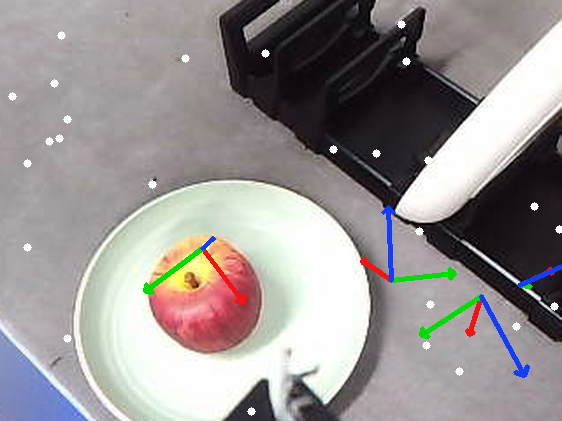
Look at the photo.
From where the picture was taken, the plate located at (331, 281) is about 54.9 centimetres away.
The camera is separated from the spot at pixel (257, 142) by 63.3 centimetres.
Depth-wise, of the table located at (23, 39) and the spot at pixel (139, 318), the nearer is the spot at pixel (139, 318).
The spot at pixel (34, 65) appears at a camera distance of 69.1 centimetres.
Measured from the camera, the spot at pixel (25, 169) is 63.2 centimetres away.
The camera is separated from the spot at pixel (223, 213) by 58.5 centimetres.
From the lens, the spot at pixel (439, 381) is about 51.7 centimetres away.
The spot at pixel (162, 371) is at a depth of 52.4 centimetres.
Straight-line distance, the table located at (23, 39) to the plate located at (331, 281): 36.6 centimetres.
